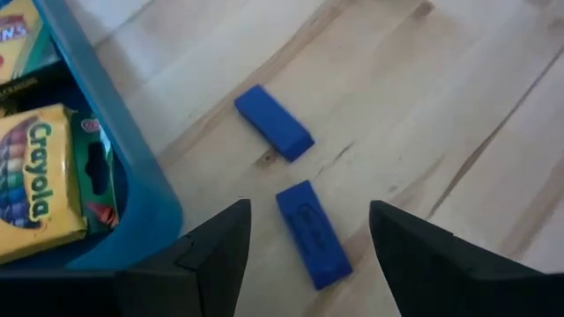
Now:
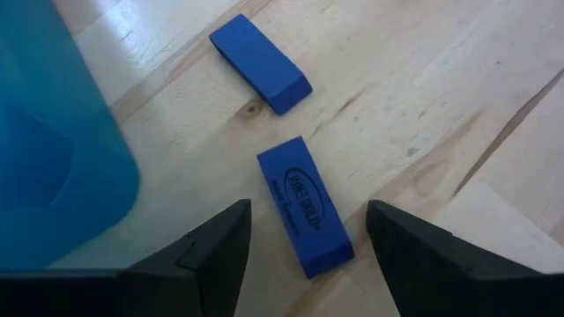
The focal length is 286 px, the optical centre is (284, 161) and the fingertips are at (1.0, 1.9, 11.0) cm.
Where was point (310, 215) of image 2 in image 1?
[317, 240]
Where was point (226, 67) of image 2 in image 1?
[246, 124]
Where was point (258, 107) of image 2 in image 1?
[273, 157]
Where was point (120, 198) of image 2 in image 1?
[170, 230]
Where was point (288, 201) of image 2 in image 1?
[300, 229]
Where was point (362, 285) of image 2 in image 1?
[360, 293]
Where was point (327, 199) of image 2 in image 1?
[329, 227]
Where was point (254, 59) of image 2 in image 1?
[269, 120]
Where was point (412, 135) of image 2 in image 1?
[392, 176]
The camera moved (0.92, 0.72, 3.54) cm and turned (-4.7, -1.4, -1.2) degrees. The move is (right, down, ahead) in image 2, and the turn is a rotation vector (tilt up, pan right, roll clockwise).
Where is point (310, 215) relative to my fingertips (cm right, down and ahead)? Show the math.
Same point in image 1: (317, 240)
Lens distortion: small
With the camera's turn undone = (317, 240) rotated by (4.7, 1.4, 1.2) degrees = (322, 216)
Shift in x = 322 − 310 = 12 px
Pixels from centre = 322 − 284 = 38 px
Depth = (focal length × move right − pixels from centre × move ahead) / shift = (286 × 0.92 − 38 × 3.54) / 12 = (263.12 − 134.52) / 12 = 128.6 / 12 = 10.7 cm
Right of the camera = (x − centre x) × depth / focal length = (310 − 284) × 10.7 / 286 = 1.0 cm
Down from the camera = (y − centre y) × depth / focal length = (215 − 161) × 10.7 / 286 = 2.0 cm
Offset = (right, down, depth) − fingertips = (1.0, 2.0, 10.7) − (1.0, 1.9, 11.0) = (0.0, 0.1, -0.3) cm
Is that point where the fingertips would close? yes
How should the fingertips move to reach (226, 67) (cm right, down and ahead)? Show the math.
Same point in image 1: (246, 124)
Lens distortion: small
With the camera's turn undone = (246, 124) rotated by (4.7, 1.4, 1.2) degrees = (254, 99)
Shift in y = 99 − 67 = 32 px
Pixels from centre = 99 − 161 = -62 px
Depth = (focal length × move down − pixels from centre × move ahead) / shift = (286 × 0.72 − (-62) × 3.54) / 32 = (205.92 − (-219.48)) / 32 = 425.4 / 32 = 13.3 cm
Right of the camera = (x − centre x) × depth / focal length = (226 − 284) × 13.3 / 286 = -2.7 cm
Down from the camera = (y − centre y) × depth / focal length = (67 − 161) × 13.3 / 286 = -4.4 cm
Offset = (right, down, depth) − fingertips = (-2.7, -4.4, 13.3) − (1.0, 1.9, 11.0) = (-3.7, -6.3, 2.3) cm
Is that point where the fingertips would close? no
